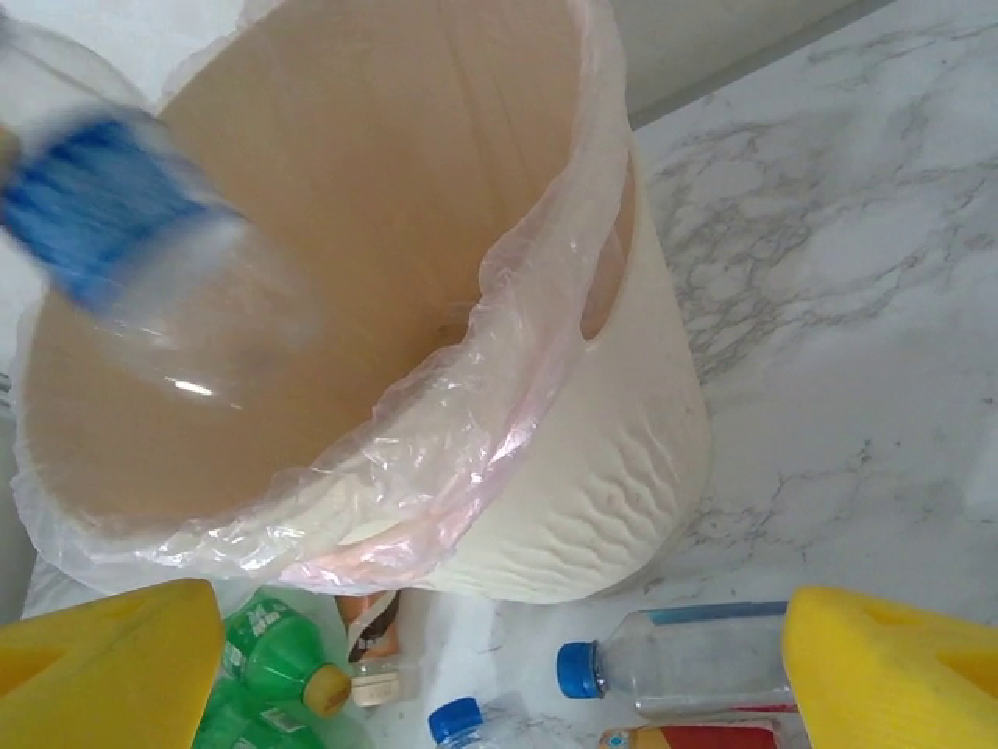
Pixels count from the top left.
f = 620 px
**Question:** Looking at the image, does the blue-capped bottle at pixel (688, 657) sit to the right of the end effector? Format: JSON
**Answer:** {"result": true}

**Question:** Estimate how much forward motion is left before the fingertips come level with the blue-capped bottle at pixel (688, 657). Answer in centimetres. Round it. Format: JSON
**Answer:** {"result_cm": 18}

